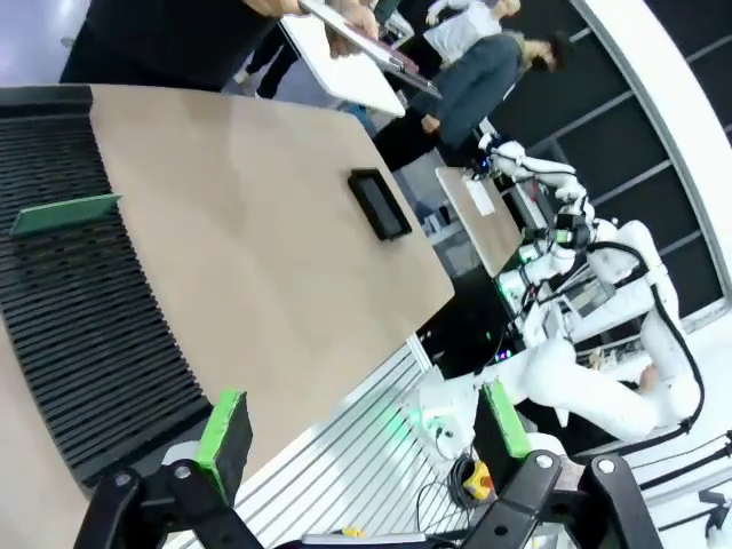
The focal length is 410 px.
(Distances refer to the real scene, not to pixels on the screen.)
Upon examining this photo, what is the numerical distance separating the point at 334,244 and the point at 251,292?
254mm

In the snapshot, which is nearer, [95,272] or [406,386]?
[95,272]

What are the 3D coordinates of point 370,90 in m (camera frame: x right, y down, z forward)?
(0.017, -0.689, 1.400)

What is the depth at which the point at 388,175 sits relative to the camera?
44.75 inches

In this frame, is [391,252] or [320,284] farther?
[391,252]

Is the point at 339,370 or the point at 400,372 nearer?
the point at 339,370

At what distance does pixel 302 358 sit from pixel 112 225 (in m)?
0.328

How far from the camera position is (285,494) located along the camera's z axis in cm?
63.7

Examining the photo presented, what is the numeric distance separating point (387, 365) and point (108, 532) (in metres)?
0.963

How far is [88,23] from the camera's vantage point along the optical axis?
0.521m

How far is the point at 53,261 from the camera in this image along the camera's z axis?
13.61 inches

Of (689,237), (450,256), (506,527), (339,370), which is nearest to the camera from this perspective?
(506,527)

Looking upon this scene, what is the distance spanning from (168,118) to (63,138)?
0.217 meters

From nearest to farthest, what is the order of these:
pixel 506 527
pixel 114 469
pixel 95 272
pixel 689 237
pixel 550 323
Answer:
pixel 506 527
pixel 114 469
pixel 95 272
pixel 550 323
pixel 689 237

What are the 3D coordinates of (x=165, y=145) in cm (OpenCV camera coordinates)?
(-30.5, -20.6, 56.1)

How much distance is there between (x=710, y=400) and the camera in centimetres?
276.5

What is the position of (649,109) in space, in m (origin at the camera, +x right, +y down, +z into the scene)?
(3.115, -1.885, 3.528)

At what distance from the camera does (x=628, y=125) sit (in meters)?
3.748

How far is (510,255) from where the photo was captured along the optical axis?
7.930 ft

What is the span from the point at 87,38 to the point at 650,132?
4941 millimetres

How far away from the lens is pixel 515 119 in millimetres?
4439

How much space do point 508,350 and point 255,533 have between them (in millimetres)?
1878

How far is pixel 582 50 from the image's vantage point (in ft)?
12.011
